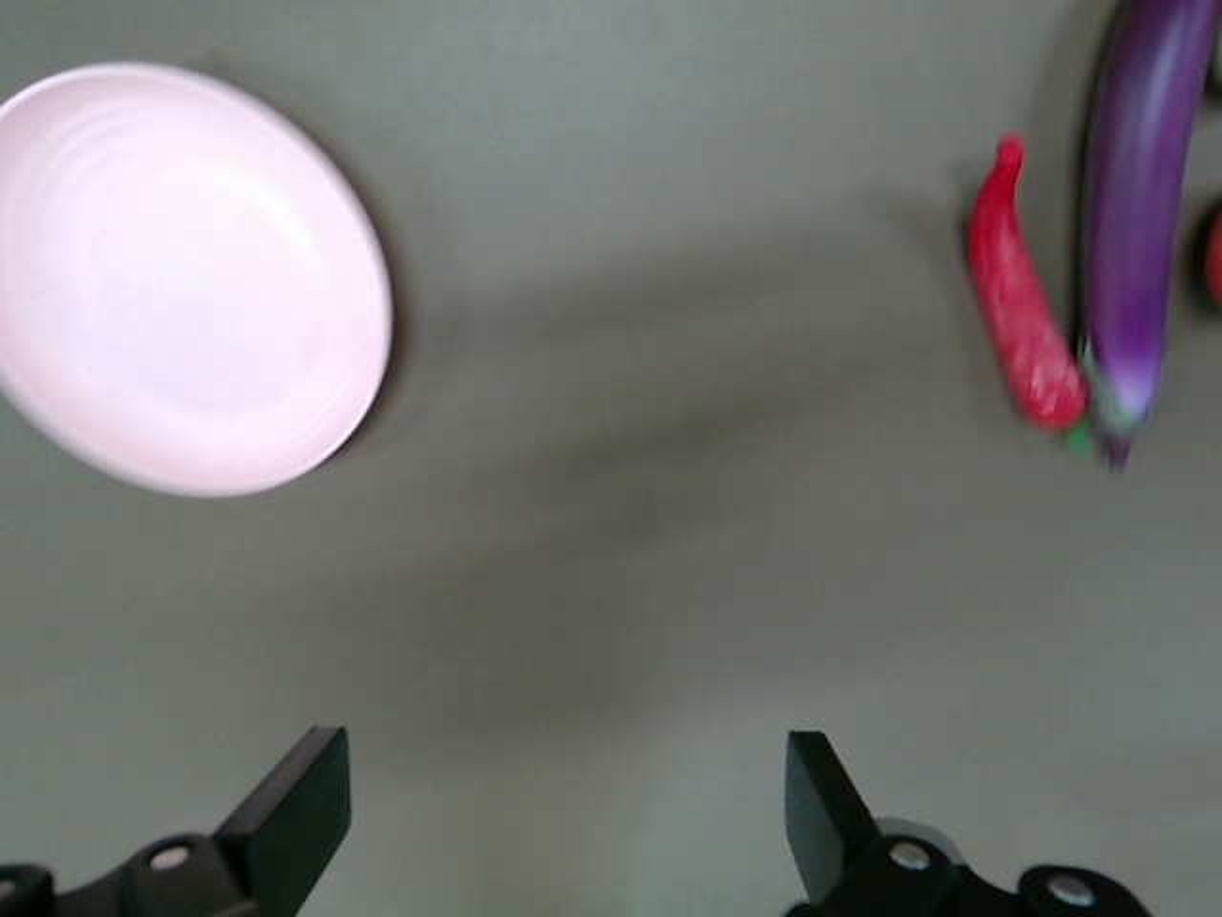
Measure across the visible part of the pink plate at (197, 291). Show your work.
Actual span: about 20.1 cm
Edges: (195, 73), (195, 493)
Span in pixels = 493 - 73 = 420 px
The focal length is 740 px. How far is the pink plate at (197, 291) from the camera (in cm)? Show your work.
Distance = focal length * actual span / span in pixels = 740 * 20.1 / 420 = 35.4 cm
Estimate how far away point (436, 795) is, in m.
0.500
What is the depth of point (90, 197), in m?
0.345
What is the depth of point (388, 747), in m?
0.483
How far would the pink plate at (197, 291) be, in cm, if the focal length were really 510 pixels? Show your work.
Distance = focal length * actual span / span in pixels = 510 * 20.1 / 420 = 24.4 cm
